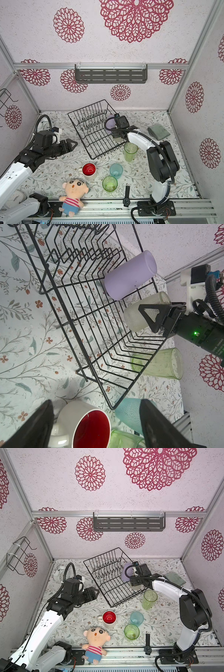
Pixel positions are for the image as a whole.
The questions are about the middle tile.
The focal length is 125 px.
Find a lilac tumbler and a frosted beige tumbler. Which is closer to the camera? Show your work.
Lilac tumbler: at (129, 275), depth ≈ 32.9 cm
Frosted beige tumbler: at (133, 319), depth ≈ 37.0 cm
Compare the depths: 32.9 < 37.0
Answer: lilac tumbler
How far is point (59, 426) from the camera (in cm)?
24.2
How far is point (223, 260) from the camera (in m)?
0.62
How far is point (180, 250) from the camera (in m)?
0.62
